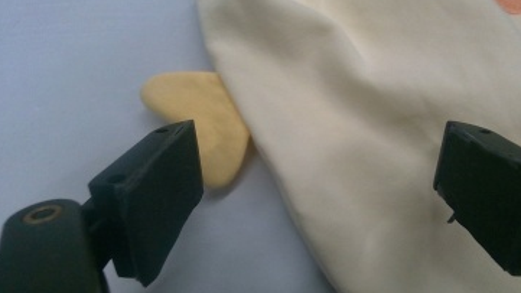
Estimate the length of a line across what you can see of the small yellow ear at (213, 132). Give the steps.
Real size: about 4.1 cm
Endpoints: (169, 73), (240, 167)
Size in pixels = sqrt((240 - 169)^2 + (167 - 73)^2) = 118 px
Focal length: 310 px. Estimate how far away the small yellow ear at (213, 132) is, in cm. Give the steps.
Depth = focal length * real size / size in pixels = 310 * 4.1 / 118 = 10.8 cm
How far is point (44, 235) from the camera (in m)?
0.06
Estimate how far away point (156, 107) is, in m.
0.11
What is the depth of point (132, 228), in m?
0.07
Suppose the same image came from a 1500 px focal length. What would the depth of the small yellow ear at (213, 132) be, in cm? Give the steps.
Depth = focal length * real size / size in pixels = 1500 * 4.1 / 118 = 52.1 cm
